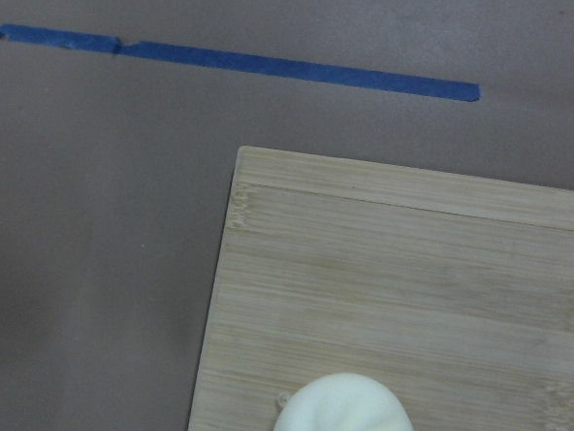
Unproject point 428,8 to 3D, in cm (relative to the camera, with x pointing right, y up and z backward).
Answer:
(7.6, 11.2, -24.4)

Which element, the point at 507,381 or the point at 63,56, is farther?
the point at 63,56

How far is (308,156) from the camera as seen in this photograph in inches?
8.66

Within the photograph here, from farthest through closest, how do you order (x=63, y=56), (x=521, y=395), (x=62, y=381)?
(x=63, y=56) → (x=62, y=381) → (x=521, y=395)

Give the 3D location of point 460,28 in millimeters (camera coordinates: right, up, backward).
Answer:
(93, 100, -242)

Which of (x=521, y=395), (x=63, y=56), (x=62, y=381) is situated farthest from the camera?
(x=63, y=56)

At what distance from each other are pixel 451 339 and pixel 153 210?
0.159 m

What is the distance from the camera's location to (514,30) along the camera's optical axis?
0.792ft

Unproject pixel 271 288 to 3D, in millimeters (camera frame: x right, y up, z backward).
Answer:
(-7, -35, -211)

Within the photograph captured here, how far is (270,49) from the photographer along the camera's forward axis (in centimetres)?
24.3

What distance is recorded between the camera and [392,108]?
0.779 ft

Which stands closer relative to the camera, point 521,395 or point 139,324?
point 521,395

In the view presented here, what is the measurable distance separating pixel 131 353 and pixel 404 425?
0.134 metres

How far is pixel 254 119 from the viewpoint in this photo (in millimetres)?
238

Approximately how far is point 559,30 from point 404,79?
0.087 meters

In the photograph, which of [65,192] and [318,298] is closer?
[318,298]

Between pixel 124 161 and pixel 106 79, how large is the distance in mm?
48

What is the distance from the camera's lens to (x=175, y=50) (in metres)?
0.245

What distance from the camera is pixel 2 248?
0.233 metres

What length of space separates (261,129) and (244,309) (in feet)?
0.307

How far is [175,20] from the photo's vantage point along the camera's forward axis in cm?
24.7

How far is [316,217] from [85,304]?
0.126 meters

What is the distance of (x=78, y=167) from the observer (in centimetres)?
23.8
